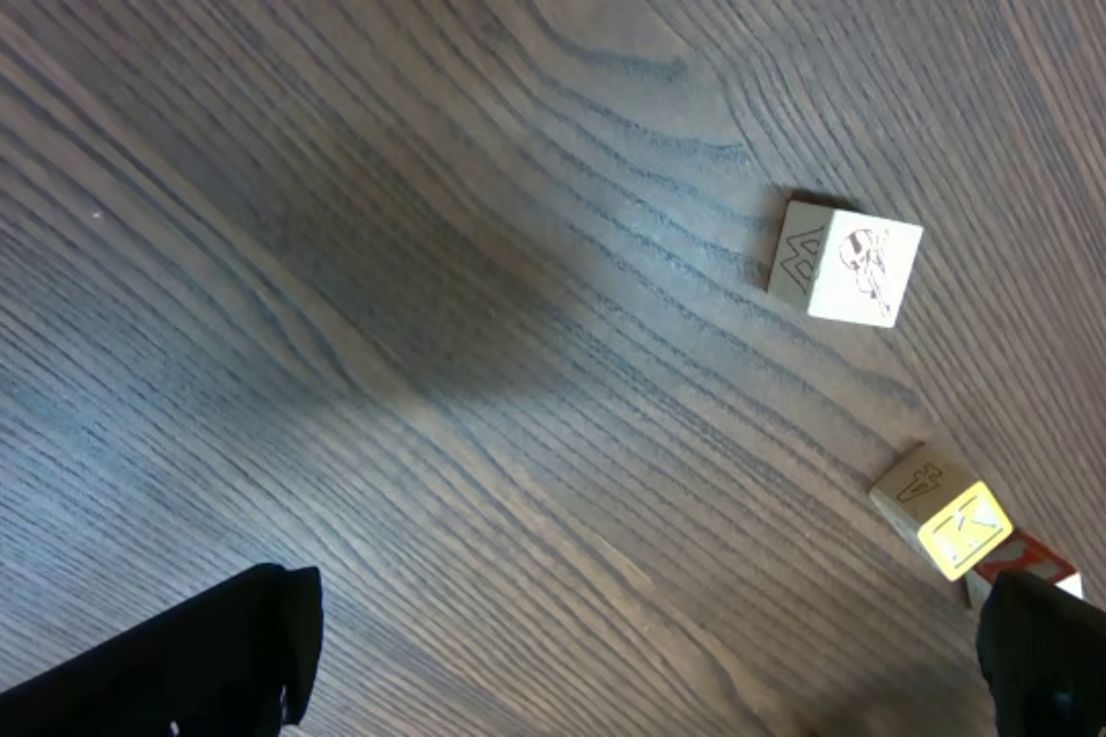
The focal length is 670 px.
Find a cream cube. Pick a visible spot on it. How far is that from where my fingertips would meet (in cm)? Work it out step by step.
Where the fingertips would meet: pixel (617, 604), depth ≈ 9.5 cm
Cream cube: pixel (842, 265), depth ≈ 19.0 cm
Forward = object depth - fingertip depth = 19.0 - 9.5 = 9.5 cm
Right of the fingertips ≈ 6.3 cm
Down from the fingertips ≈ -6.4 cm
Total distance = √(forward² + right² + down²) = √(9.5² + 6.3² + (-6.4)²) = 13.1 cm
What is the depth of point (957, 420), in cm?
25.4
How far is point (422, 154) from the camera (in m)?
0.183
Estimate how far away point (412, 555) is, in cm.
22.0
